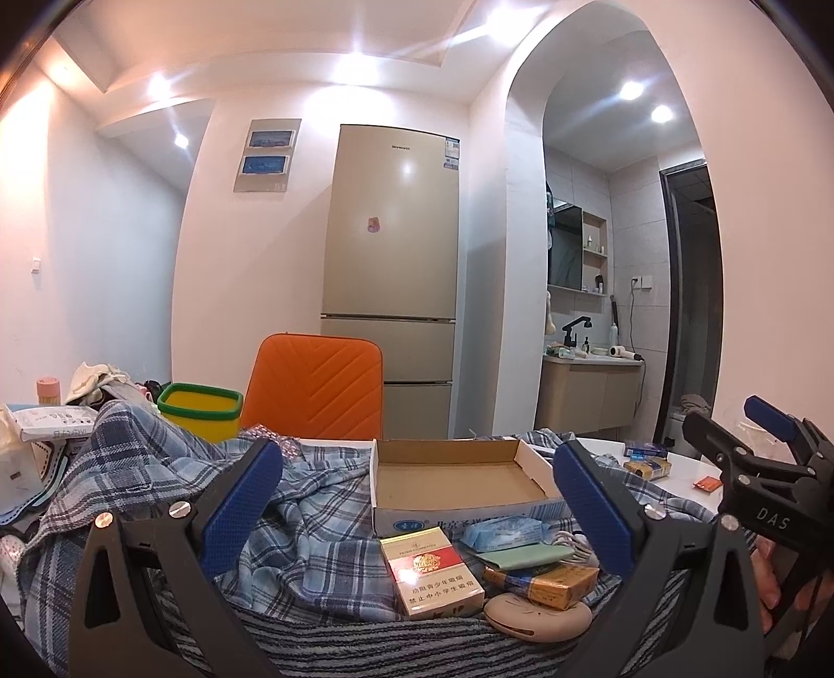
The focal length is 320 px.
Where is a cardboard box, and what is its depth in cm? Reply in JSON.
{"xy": [432, 582], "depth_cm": 18.5}
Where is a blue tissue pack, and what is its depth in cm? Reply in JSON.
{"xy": [516, 530], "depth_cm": 26.9}
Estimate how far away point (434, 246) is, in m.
1.220
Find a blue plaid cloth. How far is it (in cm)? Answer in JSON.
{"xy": [311, 566], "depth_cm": 22.7}
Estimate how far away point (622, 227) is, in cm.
194.2
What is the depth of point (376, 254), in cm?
116.9
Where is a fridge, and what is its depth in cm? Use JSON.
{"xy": [392, 222], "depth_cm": 117.1}
